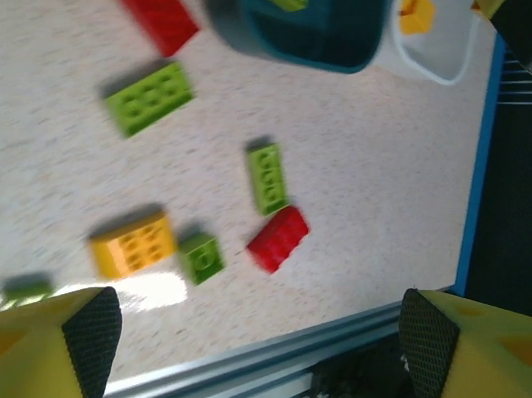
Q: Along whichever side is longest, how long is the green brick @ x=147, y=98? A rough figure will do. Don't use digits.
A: six centimetres
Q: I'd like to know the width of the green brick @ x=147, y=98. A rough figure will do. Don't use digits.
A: three centimetres
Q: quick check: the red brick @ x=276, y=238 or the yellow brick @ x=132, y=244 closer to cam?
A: the yellow brick
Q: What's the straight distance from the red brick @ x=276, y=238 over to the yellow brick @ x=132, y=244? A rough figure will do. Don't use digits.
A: fourteen centimetres
